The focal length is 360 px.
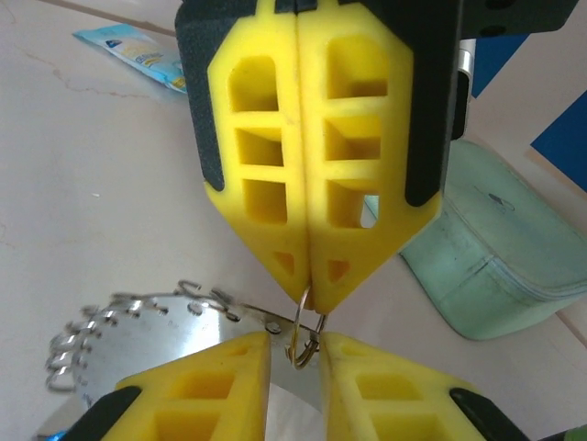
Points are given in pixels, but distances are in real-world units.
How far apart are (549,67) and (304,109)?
63.5cm

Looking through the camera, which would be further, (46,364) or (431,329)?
(431,329)

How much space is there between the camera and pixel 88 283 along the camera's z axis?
0.245 metres

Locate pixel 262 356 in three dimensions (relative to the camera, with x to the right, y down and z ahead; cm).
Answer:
(-0.6, 2.9, 7.7)

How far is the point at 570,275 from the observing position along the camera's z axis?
0.369 m

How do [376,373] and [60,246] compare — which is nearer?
[376,373]

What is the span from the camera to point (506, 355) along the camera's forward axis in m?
0.383

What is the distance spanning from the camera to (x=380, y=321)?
0.338 m

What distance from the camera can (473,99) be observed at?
0.622 meters

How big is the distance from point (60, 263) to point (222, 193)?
22.4 centimetres

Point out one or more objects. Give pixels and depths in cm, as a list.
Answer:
- blue packet (138, 50): 46.3 cm

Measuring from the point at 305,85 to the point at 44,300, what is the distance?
24.0 cm

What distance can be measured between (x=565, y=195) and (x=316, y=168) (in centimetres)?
59.4

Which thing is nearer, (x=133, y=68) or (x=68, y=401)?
(x=68, y=401)

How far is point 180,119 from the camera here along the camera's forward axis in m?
0.420

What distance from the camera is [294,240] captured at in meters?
0.075

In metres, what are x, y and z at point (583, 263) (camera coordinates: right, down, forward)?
(0.330, 0.048, 0.403)

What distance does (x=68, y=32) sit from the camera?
0.446 metres
